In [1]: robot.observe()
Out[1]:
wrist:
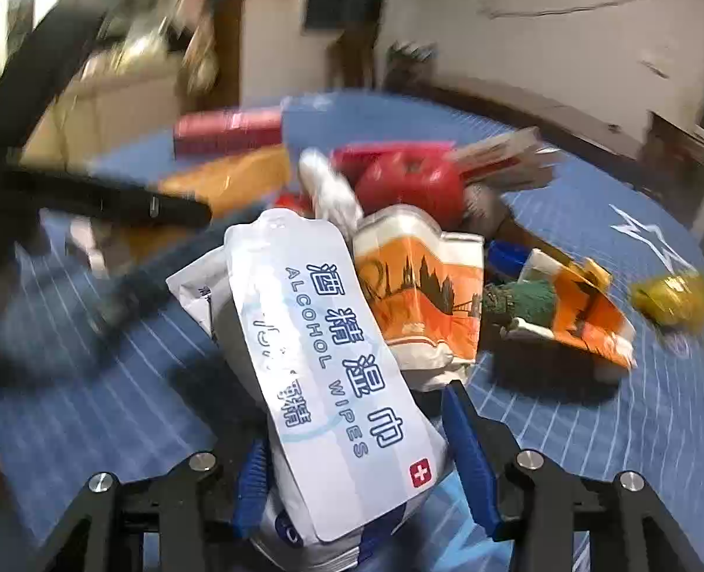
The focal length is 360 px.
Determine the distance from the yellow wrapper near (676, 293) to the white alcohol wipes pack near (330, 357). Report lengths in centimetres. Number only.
28.8
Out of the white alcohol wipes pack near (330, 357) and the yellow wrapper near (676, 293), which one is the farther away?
yellow wrapper
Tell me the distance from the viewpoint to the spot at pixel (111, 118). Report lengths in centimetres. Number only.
114.1
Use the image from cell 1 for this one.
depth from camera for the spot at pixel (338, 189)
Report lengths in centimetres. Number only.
22.1
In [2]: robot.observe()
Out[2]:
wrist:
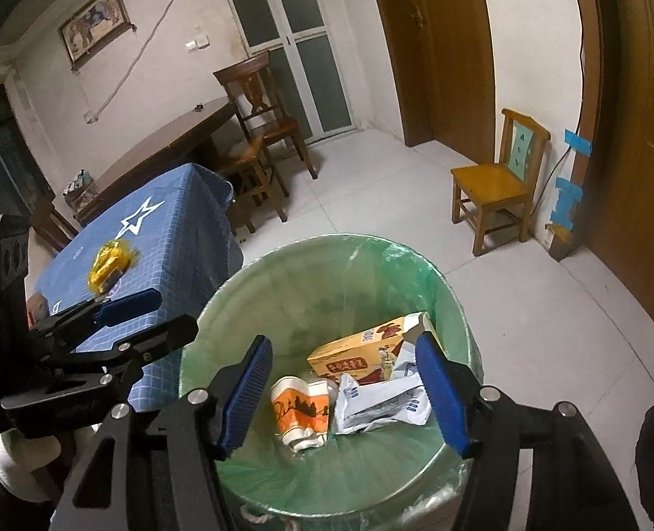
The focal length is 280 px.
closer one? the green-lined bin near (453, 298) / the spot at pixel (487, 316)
green-lined bin near (453, 298)
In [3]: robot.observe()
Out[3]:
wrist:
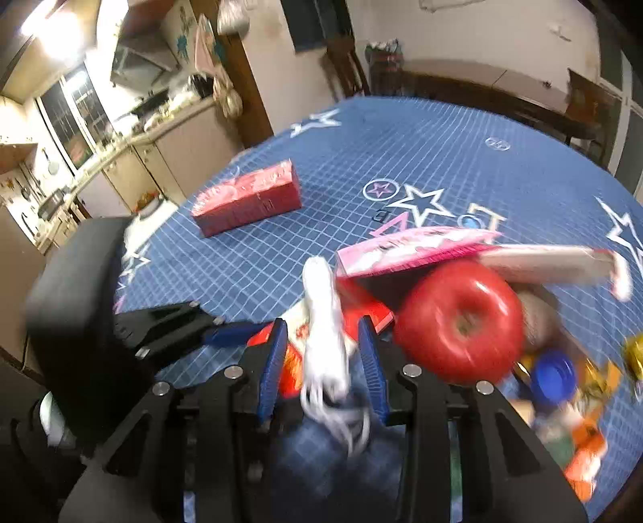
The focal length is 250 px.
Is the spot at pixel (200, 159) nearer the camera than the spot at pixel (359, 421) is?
No
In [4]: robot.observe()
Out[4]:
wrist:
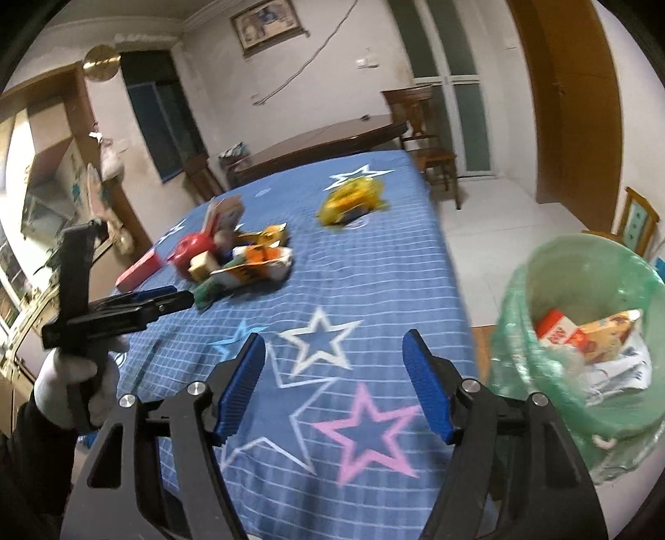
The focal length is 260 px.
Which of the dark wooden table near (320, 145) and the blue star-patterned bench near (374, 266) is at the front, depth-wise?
blue star-patterned bench
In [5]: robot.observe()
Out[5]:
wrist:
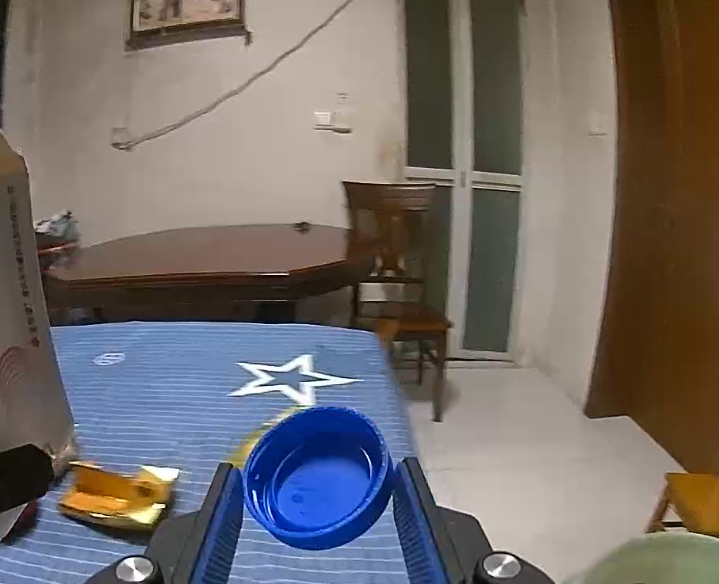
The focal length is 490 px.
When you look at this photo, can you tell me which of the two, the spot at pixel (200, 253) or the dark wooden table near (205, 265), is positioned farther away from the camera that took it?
spot at pixel (200, 253)
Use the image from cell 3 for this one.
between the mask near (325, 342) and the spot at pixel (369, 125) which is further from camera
spot at pixel (369, 125)
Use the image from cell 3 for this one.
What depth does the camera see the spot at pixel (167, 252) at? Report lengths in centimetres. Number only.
30.0
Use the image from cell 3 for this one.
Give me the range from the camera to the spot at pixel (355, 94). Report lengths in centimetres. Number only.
143.3
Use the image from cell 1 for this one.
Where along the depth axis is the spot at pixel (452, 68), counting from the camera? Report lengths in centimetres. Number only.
194.7
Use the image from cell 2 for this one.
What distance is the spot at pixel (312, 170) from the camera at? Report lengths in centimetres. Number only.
181.0
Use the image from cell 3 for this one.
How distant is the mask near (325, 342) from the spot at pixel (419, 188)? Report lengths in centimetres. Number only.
21.6
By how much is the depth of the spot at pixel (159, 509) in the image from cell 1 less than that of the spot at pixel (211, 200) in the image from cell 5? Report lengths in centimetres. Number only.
217.4
